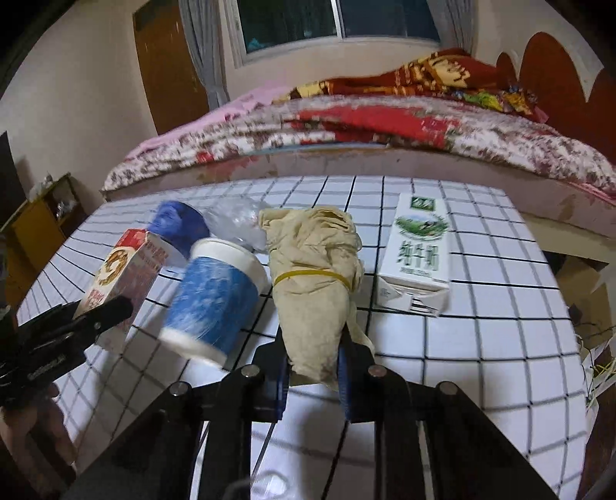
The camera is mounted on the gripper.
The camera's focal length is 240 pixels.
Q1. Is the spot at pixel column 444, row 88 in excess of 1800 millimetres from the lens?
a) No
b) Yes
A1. a)

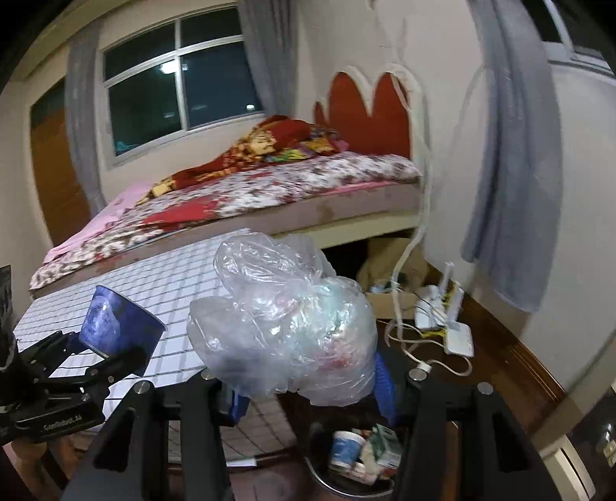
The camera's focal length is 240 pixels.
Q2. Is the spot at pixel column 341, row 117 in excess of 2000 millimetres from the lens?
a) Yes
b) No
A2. b)

